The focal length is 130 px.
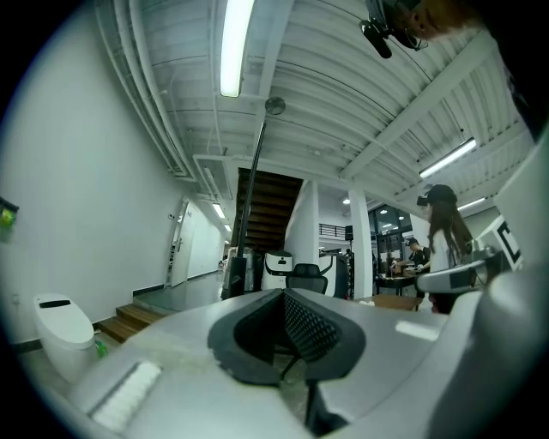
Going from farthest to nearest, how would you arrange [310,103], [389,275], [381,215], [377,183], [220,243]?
[381,215]
[220,243]
[377,183]
[389,275]
[310,103]

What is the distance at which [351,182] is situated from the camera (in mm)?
2269

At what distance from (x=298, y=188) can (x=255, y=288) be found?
7.191 ft

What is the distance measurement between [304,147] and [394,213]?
548.6 centimetres

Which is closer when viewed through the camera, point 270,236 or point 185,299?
point 185,299

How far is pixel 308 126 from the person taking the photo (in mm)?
1503

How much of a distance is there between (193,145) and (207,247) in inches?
112.72

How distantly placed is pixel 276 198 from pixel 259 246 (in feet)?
4.29

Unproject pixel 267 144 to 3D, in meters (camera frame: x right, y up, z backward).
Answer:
(-0.149, 1.196, -1.850)

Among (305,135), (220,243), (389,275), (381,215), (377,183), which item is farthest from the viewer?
(381,215)

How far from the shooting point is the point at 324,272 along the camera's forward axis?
2.11 m

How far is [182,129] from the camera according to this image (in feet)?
4.56

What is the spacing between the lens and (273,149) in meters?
1.94

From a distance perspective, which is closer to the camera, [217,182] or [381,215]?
[217,182]

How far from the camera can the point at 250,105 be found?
126.0 centimetres

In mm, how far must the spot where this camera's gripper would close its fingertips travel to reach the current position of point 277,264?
2361

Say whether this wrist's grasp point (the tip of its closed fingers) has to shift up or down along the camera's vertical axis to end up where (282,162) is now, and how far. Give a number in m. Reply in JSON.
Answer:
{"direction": "up", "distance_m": 0.985}

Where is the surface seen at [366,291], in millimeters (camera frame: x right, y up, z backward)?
(1435, -1138, -1673)

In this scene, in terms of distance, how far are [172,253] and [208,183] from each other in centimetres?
176.5

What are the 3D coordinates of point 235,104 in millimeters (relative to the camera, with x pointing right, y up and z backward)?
(-509, 1443, -1238)

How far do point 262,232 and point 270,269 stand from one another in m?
1.13

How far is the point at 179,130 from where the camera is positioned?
134.4cm

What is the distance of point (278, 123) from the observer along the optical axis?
4.885ft

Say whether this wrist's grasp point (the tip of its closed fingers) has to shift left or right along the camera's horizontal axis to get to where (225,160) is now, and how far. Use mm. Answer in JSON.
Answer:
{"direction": "left", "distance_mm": 821}

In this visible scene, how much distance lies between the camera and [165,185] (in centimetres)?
192.8

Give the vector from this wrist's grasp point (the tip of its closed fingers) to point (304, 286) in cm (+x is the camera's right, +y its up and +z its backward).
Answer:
(31.4, -72.5, -130.4)
